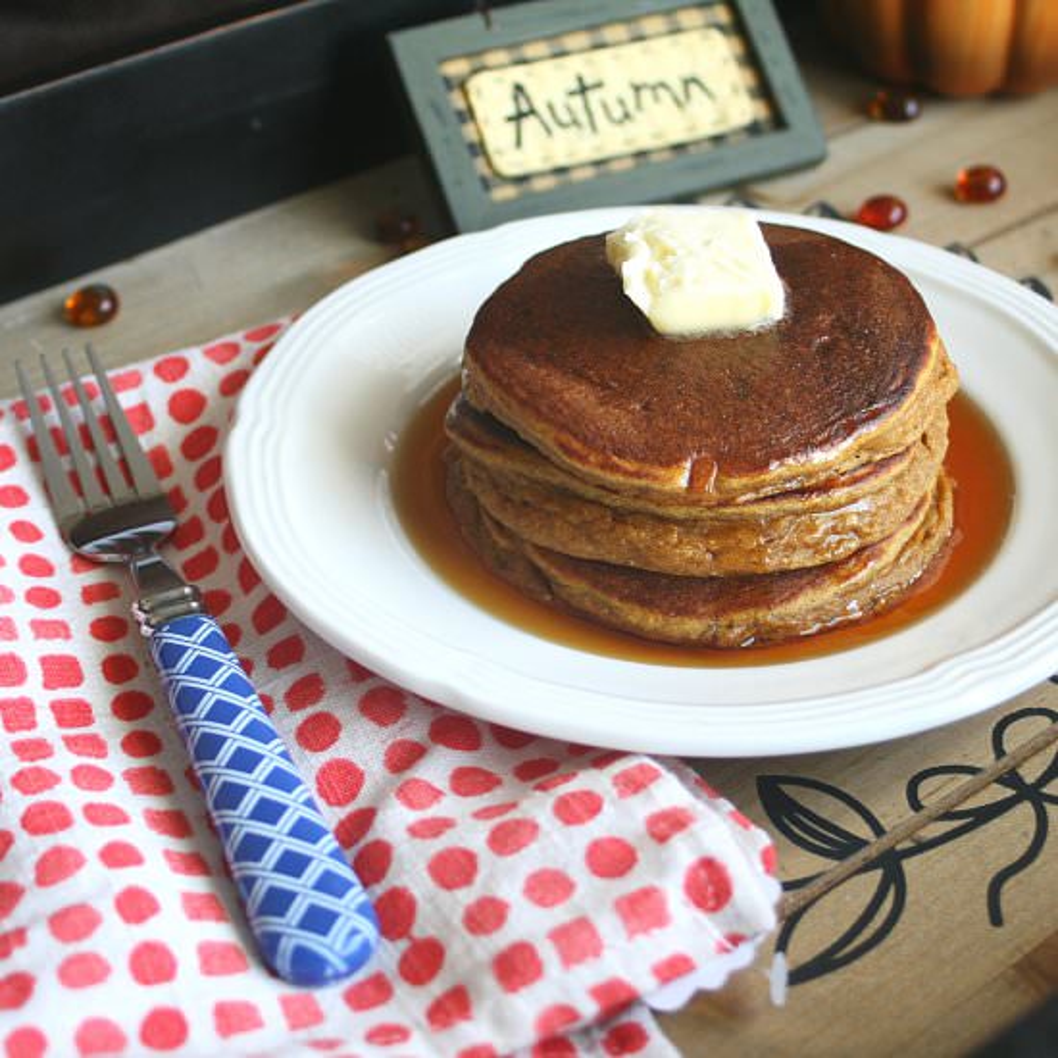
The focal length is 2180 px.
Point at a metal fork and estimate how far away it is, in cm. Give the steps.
Location: (212, 699)
Edge pixels: (45, 358), (345, 976)
Size in pixels = √((345 - 45)² + (976 - 358)²) = 687 px
True size ≈ 16.1 cm
Distance from the camera = focal length · true size / size in pixels = 2180 · 16.1 / 687 = 51.1 cm
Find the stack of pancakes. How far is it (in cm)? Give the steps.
Location: (705, 449)
Edge pixels: (451, 445), (943, 453)
Size in pixels = √((943 - 451)² + (453 - 445)²) = 492 px
True size ≈ 12.6 cm
Distance from the camera = focal length · true size / size in pixels = 2180 · 12.6 / 492 = 55.8 cm
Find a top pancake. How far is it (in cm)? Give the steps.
Location: (710, 383)
Edge pixels: (464, 372), (953, 372)
Size in pixels = 953 - 464 = 489 px
True size ≈ 12.5 cm
Distance from the camera = focal length · true size / size in pixels = 2180 · 12.5 / 489 = 55.7 cm
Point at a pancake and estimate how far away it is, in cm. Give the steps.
Location: (714, 595)
Edge pixels: (483, 560), (910, 583)
Size in pixels = √((910 - 483)² + (583 - 560)²) = 428 px
True size ≈ 11.0 cm
Distance from the camera = focal length · true size / size in pixels = 2180 · 11.0 / 428 = 56.0 cm
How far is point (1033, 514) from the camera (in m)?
0.588
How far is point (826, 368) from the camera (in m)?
0.558
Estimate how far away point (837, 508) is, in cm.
55.6
